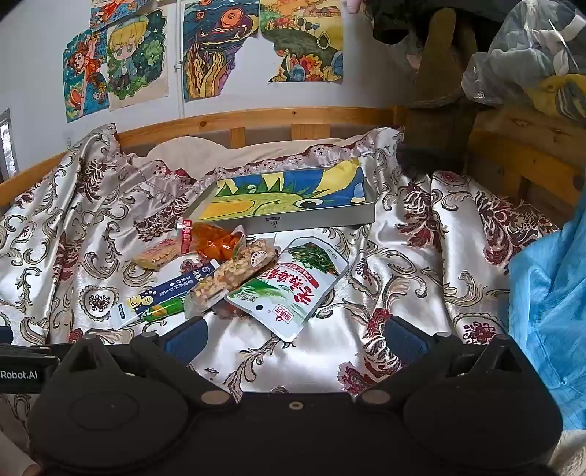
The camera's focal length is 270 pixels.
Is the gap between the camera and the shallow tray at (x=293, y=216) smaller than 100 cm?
Yes.

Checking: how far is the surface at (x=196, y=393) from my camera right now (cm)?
Close to 5.6 cm.

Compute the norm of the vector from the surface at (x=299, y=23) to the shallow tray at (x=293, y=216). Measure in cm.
About 69.8 cm.

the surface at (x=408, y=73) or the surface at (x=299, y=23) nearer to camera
That's the surface at (x=408, y=73).

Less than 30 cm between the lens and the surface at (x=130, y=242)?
No.

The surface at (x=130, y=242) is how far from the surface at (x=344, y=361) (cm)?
Roughly 45.5 cm.

